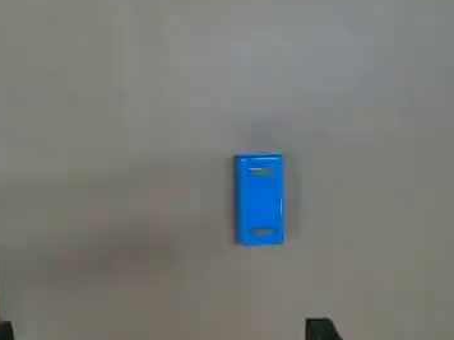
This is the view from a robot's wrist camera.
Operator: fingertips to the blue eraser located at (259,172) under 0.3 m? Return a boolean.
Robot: False
